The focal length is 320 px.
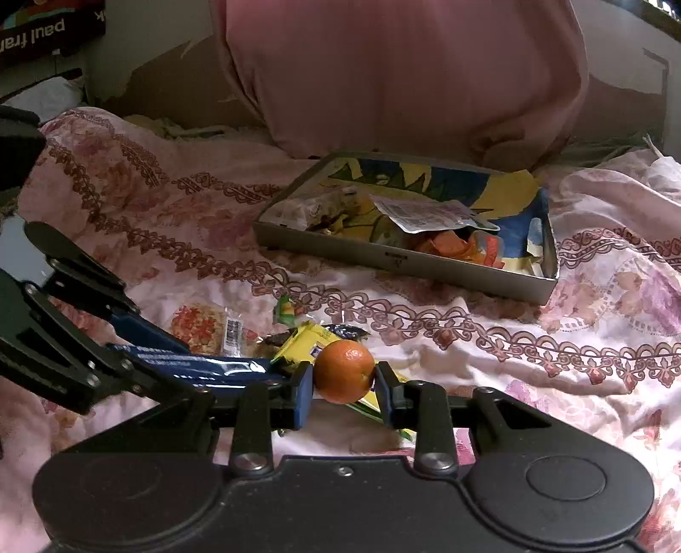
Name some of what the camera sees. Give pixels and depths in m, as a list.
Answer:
- large pink pillow (400, 72): 0.565 m
- shallow metal tin (400, 260): 0.320 m
- small orange fruit (344, 370): 0.144 m
- bedspread (553, 362): 0.233 m

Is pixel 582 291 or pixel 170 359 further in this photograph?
pixel 582 291

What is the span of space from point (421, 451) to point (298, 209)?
30.8 cm

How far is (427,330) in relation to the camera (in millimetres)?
275

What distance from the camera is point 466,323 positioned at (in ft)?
0.85

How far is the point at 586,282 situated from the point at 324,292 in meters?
0.30

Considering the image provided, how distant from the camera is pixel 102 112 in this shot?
638 millimetres

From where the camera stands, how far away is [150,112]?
929mm

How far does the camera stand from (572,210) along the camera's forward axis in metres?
0.36

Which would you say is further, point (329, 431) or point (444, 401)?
point (329, 431)

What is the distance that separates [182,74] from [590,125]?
123.4 centimetres

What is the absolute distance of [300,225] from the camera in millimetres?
330

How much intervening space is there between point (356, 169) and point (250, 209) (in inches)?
7.92

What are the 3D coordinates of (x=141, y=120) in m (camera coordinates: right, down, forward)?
(-0.795, -0.682, 0.922)

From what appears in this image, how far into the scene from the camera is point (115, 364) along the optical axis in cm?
11.7

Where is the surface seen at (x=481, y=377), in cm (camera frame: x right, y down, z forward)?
(10.7, 6.5, 22.6)

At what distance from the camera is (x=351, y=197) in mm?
408

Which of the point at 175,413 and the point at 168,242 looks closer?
the point at 175,413
